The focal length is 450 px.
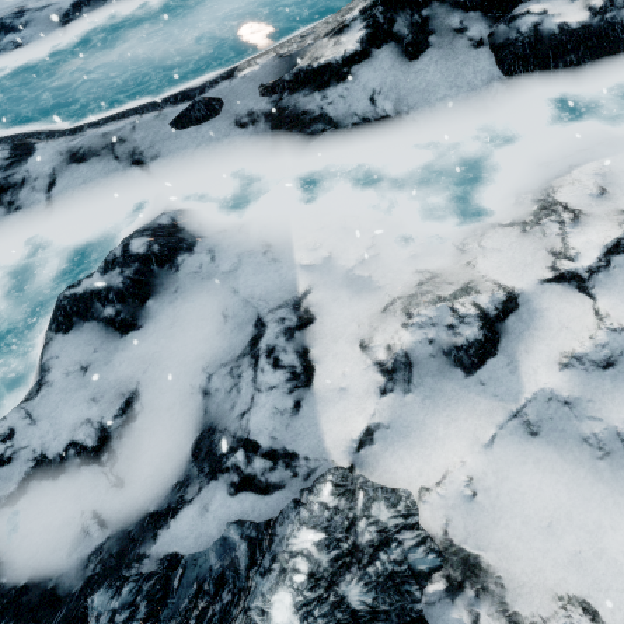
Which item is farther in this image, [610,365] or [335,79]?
[335,79]

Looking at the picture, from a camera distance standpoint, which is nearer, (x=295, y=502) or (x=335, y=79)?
(x=295, y=502)

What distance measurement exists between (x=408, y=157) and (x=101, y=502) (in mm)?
4809

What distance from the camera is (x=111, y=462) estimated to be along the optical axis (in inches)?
158

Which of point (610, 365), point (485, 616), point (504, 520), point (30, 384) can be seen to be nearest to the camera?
point (485, 616)

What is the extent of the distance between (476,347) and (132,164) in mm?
5608

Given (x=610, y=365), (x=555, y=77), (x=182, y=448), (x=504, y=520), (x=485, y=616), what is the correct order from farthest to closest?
(x=555, y=77)
(x=182, y=448)
(x=610, y=365)
(x=504, y=520)
(x=485, y=616)

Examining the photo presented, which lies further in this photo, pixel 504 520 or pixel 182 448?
pixel 182 448

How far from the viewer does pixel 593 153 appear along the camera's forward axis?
450 centimetres

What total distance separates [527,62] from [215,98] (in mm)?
4397

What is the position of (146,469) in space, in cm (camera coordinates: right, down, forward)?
(-140, 131, 393)

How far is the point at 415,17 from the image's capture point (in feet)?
19.0

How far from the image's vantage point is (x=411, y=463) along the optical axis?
3.29 metres

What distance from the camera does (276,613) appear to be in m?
2.12

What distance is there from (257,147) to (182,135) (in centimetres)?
130

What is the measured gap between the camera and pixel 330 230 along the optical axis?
193 inches

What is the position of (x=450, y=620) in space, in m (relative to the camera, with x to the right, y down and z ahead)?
(0.77, 1.69, 2.61)

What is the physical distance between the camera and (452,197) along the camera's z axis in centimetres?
498

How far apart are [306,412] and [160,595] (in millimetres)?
1475

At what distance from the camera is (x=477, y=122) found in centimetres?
535

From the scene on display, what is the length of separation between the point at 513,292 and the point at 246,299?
2472 millimetres

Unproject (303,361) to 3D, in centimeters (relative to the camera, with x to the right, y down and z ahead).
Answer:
(-7, 40, 389)

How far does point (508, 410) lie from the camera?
3270mm
